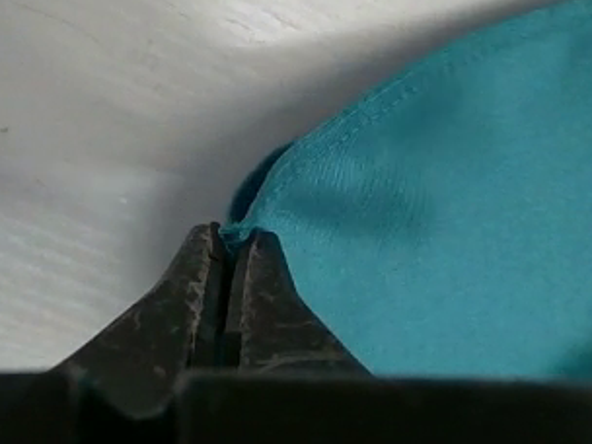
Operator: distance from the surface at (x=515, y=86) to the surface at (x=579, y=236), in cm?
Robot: Close to 5.2 centimeters.
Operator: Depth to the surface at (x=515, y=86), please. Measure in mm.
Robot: I'd say 172 millimeters.
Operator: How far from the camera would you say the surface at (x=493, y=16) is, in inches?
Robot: 6.4 inches, roughly.
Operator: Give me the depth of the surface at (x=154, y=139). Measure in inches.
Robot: Estimated at 6.3 inches.
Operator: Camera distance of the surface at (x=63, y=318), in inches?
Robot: It's roughly 7.1 inches from the lens.
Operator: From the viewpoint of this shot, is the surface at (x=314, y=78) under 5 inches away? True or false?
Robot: False.
